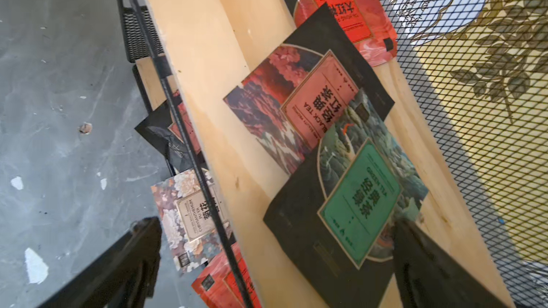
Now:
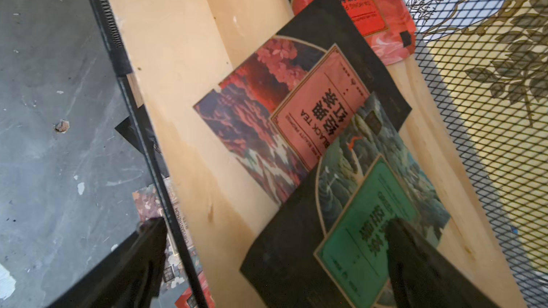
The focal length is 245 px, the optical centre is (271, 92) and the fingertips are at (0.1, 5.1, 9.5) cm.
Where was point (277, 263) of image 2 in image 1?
[289, 218]
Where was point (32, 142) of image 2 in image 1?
[59, 142]
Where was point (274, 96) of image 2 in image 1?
[283, 91]
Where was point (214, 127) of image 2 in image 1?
[239, 114]
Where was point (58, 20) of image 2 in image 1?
[80, 33]
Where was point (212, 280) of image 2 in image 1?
[240, 235]
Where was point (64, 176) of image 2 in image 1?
[88, 172]
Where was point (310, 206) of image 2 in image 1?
[313, 176]
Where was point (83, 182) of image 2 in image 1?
[105, 178]
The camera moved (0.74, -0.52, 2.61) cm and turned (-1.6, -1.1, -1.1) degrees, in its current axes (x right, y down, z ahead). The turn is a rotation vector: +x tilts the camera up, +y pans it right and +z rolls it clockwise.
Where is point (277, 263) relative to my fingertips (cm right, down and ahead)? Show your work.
In image 1: (289, 218)
Lens distortion: small
With the camera's turn undone = (289, 218) rotated by (1.6, 1.1, 1.1) degrees = (291, 210)
Shift in y = 210 − 263 = -53 px
Pixels from centre = 210 − 92 = 118 px
Depth = (focal length × move down − pixels from centre × move ahead) ÷ shift = (245 × (-0.52) − 118 × 2.61) ÷ (-53) = (-127.4 − 307.98) ÷ (-53) = -435.38 ÷ (-53) = 8.2 cm
Right of the camera ≈ 0.2 cm
Down from the camera ≈ 5.4 cm
From the fingertips = (right, down, depth) − fingertips = (0.2, 5.4, 8.2) − (0.1, 5.1, 9.5) = (0.1, 0.3, -1.3) cm
Between the fingers? yes
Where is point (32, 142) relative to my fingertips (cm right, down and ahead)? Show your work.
In image 1: (59, 142)
Lens distortion: small
With the camera's turn undone = (59, 142) rotated by (1.6, 1.1, 1.1) degrees = (67, 130)
Shift in x = 67 − 32 = 35 px
Pixels from centre = 67 − 271 = -204 px
Depth = (focal length × move right − pixels from centre × move ahead) ÷ shift = (245 × 0.74 − (-204) × 2.61) ÷ 35 = (181.3 − (-532.44)) ÷ 35 = 713.74 ÷ 35 = 20.4 cm
Right of the camera ≈ -20.1 cm
Down from the camera ≈ 3.9 cm
From the fingertips = (right, down, depth) − fingertips = (-20.1, 3.9, 20.4) − (0.1, 5.1, 9.5) = (-20.2, -1.2, 10.9) cm
Between the fingers? no
